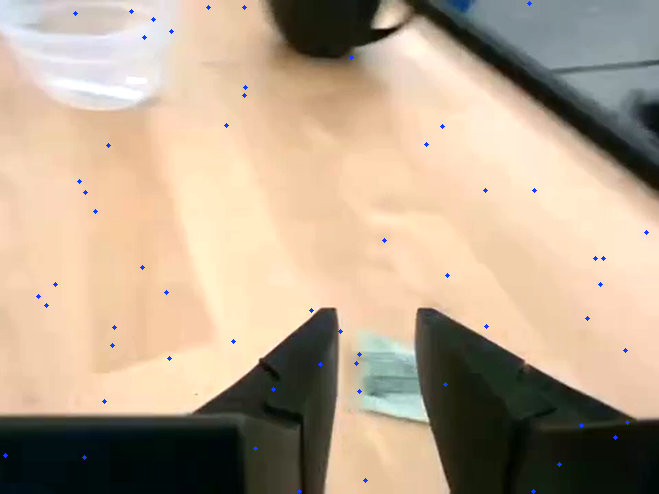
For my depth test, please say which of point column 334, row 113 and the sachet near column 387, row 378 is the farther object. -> point column 334, row 113
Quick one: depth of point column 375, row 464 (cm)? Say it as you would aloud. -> sixteen centimetres
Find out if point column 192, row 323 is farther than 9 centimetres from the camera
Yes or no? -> yes
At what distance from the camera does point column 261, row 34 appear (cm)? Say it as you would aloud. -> forty-one centimetres
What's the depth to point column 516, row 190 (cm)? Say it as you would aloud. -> twenty-nine centimetres
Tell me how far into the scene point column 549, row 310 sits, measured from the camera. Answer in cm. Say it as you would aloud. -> twenty-two centimetres
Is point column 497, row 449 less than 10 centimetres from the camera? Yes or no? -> yes
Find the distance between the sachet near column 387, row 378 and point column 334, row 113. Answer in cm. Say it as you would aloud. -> twenty-one centimetres
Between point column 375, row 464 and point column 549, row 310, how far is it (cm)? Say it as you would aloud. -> twelve centimetres
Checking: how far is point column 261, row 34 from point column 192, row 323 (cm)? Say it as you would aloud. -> thirty-one centimetres
